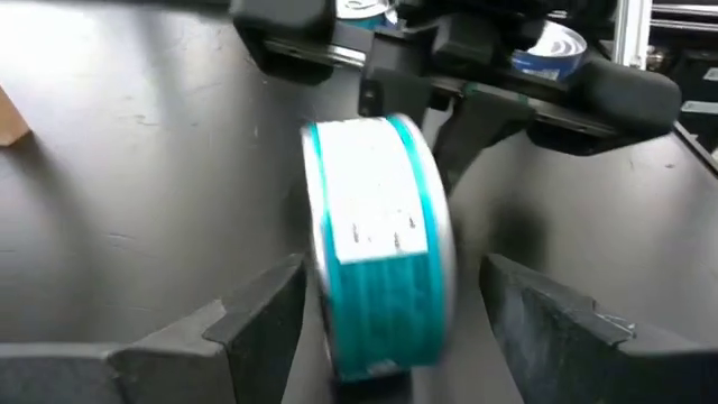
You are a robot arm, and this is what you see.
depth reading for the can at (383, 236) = 9.7 centimeters
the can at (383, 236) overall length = 7.9 centimeters
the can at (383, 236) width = 3.8 centimeters
